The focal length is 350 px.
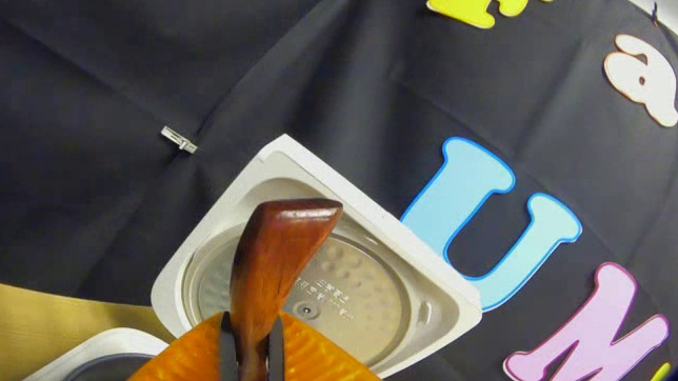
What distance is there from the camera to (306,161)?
22.7cm

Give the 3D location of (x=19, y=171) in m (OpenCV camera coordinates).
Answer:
(-0.788, -0.036, 0.570)

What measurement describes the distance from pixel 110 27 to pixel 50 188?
0.521 meters

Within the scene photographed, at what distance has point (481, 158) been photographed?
2.085ft

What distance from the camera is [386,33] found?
2.381 ft

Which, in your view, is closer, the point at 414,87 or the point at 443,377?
the point at 443,377

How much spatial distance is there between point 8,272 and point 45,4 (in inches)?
33.31

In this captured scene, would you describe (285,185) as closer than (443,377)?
Yes

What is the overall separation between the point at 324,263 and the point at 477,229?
1.502ft

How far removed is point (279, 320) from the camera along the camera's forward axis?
125 millimetres

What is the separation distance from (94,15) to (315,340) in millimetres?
845

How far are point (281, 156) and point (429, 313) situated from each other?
176 millimetres

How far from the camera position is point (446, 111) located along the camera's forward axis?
2.231ft

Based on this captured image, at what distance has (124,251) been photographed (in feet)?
2.324

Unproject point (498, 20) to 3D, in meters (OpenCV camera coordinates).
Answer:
(0.441, -0.454, 0.688)

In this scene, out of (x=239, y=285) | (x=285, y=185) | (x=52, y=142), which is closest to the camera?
(x=239, y=285)

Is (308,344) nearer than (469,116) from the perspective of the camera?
Yes

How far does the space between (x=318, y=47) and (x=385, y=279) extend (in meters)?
0.674

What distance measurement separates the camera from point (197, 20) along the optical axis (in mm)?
693

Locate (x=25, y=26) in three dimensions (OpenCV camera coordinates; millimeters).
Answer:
(-648, -402, 407)

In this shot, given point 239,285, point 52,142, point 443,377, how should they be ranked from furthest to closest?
1. point 52,142
2. point 443,377
3. point 239,285

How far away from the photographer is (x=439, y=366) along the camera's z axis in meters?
0.552

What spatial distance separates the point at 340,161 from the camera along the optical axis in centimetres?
69.1
